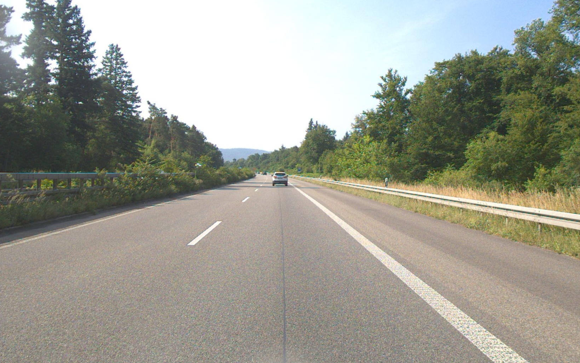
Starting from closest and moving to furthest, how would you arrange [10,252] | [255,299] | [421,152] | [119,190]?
[255,299] → [10,252] → [119,190] → [421,152]

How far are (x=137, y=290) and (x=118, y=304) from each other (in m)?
0.79

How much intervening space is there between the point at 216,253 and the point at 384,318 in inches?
213

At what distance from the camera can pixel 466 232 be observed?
52.0ft

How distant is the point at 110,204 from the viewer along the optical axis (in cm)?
2239

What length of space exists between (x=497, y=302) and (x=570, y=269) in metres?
3.39

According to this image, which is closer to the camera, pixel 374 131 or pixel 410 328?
pixel 410 328

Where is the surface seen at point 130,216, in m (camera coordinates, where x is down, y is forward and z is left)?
(1.16, 20.17, 5.60)

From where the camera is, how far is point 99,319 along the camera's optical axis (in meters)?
6.04

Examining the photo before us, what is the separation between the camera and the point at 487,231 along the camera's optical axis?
1573 centimetres

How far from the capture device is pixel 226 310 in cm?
649

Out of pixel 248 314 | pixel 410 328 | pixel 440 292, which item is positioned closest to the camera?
pixel 410 328

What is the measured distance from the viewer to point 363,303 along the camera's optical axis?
7.03 m

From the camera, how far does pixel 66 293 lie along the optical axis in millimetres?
7393

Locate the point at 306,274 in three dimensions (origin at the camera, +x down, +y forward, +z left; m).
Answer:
(1.38, 8.96, -0.26)

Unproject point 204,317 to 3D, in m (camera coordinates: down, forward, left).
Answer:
(1.42, 6.28, 0.94)

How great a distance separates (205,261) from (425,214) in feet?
46.6

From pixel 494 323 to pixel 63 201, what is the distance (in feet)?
52.0

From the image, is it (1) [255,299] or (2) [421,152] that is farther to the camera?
(2) [421,152]

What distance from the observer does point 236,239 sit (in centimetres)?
1348

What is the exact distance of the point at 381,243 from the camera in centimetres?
1297

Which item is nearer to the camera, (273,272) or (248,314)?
(248,314)

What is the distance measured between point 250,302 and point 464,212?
12.8 meters
